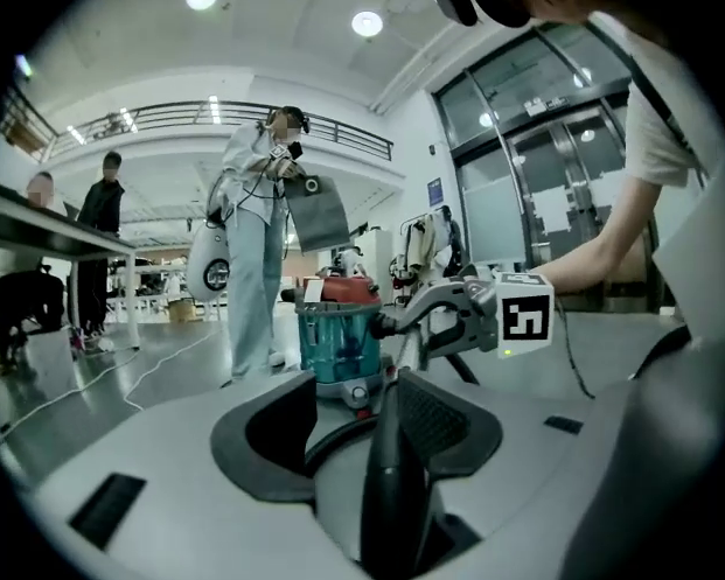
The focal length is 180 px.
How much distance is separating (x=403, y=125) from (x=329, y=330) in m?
4.606

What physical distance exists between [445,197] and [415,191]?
0.731 metres

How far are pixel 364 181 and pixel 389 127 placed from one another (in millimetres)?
1968

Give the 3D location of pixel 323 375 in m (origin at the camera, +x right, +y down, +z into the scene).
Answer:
(-0.122, 0.272, 0.526)

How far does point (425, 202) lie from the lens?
292.0 centimetres

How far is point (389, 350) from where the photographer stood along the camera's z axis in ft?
3.413

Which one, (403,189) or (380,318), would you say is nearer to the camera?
(380,318)

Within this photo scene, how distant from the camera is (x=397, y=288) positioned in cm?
324.3

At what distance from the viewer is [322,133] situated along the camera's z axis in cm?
260.2

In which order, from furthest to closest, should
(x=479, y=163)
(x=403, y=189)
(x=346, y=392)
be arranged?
(x=403, y=189)
(x=479, y=163)
(x=346, y=392)

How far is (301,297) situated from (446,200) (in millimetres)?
2951

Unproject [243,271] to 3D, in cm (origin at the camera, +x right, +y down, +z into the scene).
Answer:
(-48.1, -7.4, 63.4)

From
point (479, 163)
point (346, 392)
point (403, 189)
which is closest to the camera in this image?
point (346, 392)

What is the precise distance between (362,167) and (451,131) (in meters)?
1.994

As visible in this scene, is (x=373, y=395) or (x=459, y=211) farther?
(x=459, y=211)

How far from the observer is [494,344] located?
21.5cm

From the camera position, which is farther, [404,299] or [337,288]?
[404,299]

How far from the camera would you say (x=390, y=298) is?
367.8 centimetres

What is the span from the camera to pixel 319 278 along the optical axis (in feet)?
1.916

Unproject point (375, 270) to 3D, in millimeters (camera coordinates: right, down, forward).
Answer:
(264, -410, 3624)

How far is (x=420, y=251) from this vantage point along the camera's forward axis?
2.600 meters

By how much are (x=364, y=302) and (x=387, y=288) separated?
10.295ft

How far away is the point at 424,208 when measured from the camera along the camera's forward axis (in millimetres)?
2951
